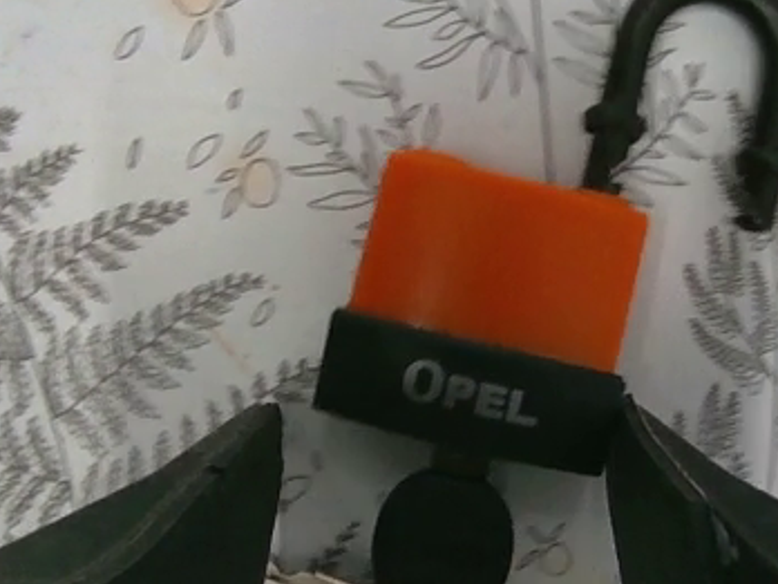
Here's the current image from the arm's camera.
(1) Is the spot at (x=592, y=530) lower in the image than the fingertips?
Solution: Yes.
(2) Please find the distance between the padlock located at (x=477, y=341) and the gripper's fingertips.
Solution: Distance is 2.2 cm.
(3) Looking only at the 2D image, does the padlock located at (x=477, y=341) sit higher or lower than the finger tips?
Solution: In the 2D image, the padlock located at (x=477, y=341) appears higher than the finger tips.
